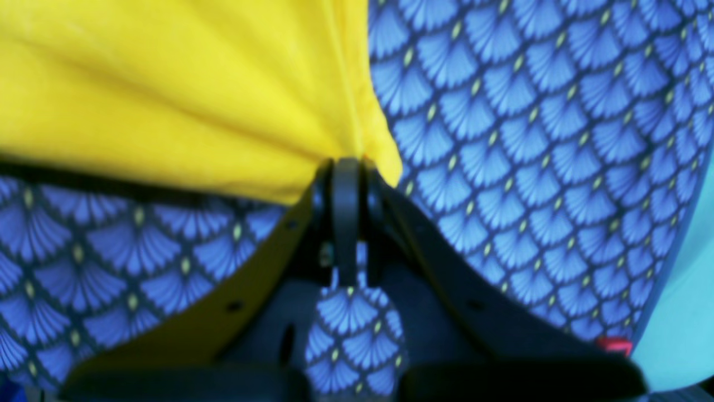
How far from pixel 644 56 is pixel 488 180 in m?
0.116

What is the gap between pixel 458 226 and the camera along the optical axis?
0.171 metres

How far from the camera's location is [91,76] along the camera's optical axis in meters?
0.111

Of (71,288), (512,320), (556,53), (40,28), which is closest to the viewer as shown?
(512,320)

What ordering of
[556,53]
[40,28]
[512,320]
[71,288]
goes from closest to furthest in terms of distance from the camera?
[512,320] → [40,28] → [71,288] → [556,53]

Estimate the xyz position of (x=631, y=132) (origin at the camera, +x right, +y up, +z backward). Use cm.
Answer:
(16.4, 4.1, -18.1)

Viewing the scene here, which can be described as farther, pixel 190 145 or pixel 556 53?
pixel 556 53

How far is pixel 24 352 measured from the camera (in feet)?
0.421

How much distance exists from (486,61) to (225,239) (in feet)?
0.505

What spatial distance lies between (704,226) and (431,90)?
9.53 inches

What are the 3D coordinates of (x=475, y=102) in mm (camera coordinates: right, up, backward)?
(61, 51, -157)

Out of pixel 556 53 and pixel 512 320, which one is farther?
pixel 556 53

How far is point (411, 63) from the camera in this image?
0.144 metres

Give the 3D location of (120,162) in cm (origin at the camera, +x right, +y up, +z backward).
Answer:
(-9.1, 1.5, -11.6)

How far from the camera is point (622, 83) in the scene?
0.173 metres

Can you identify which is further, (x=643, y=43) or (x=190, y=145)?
(x=643, y=43)

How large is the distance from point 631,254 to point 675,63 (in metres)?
0.122

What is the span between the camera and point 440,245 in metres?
0.076

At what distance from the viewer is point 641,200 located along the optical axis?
19.6 centimetres

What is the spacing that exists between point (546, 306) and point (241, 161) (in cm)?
20.6

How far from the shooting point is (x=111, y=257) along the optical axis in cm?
13.0

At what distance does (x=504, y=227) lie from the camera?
0.589ft

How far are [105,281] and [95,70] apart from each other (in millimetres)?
86
